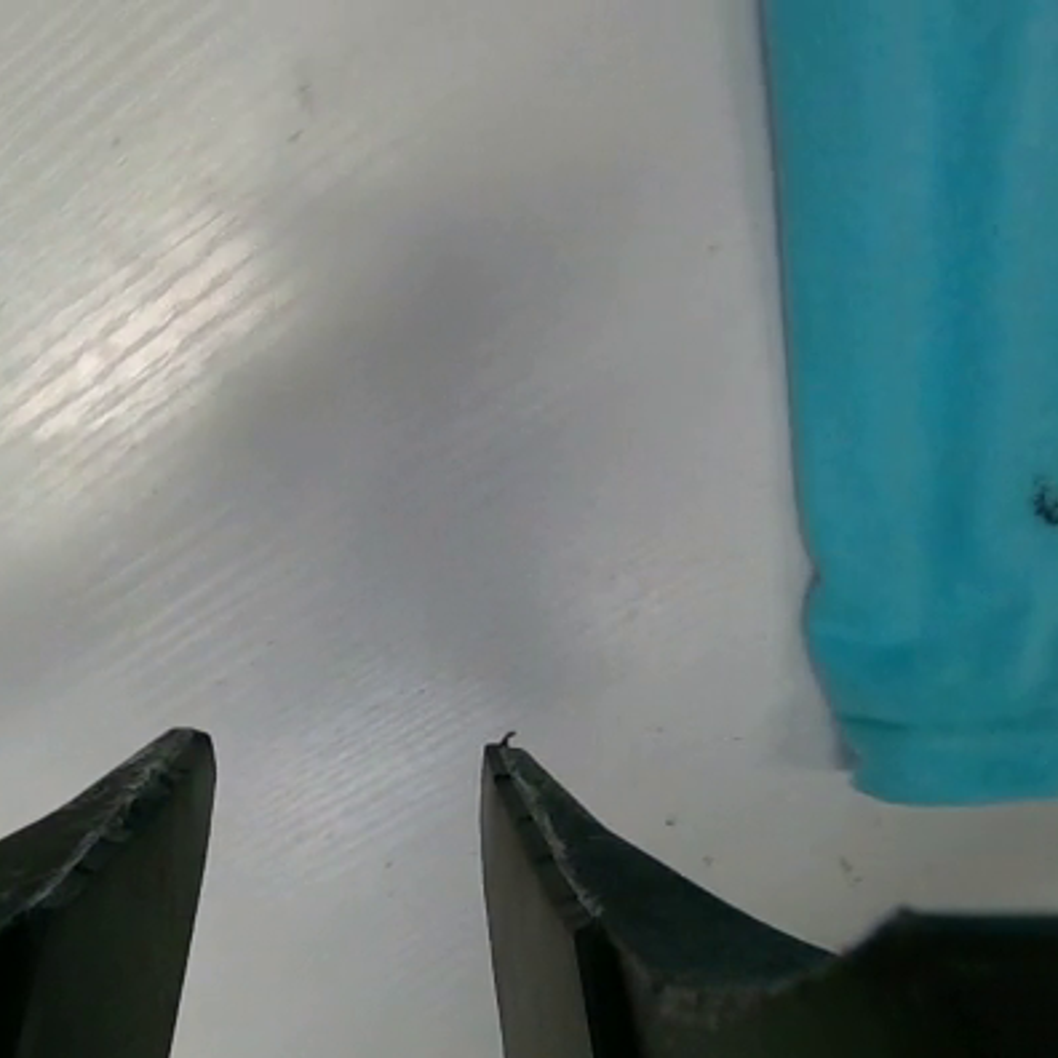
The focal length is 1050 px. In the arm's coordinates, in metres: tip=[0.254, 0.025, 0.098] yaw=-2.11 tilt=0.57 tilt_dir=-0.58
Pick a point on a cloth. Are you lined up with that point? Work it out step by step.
Cloth: at (1008, 172)
Going straight down, the gripper lands at: (345, 603)
Offset right in the picture ≈ 0.131 m
Offset up in the picture ≈ 0.090 m
Picture right, in the arm's axes = (cos(yaw), sin(yaw)) = (cos(-2.11), sin(-2.11)) = (-0.513, -0.858)
Picture up, in the arm's axes = (-sin(yaw), cos(yaw)) = (0.858, -0.513)
Move = offset right * picture right + offset up * picture up = 0.131 * (-0.513, -0.858) + 0.090 * (0.858, -0.513) = (0.010, -0.159) m
New position = tip + move = (0.254, 0.025) + (0.010, -0.159) = (0.264, -0.134) m
Length of the move = sqrt(0.010^2 + (-0.159)^2) = 0.159 m
Lined up (within 0.02 m)? 0.159 >= 0.02, so no
